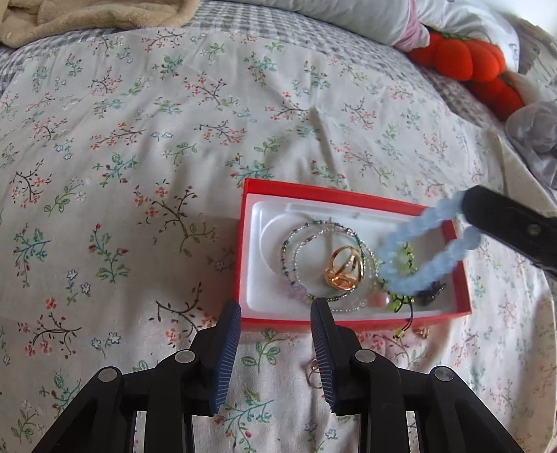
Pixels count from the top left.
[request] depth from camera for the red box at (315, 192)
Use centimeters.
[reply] ~18.2 cm
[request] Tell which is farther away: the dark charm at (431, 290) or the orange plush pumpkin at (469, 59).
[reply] the orange plush pumpkin
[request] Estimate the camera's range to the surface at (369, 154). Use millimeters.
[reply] ~301 mm
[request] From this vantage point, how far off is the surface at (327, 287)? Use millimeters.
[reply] ~167 mm
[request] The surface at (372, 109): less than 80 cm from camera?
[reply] yep
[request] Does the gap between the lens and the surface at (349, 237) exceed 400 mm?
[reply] nope
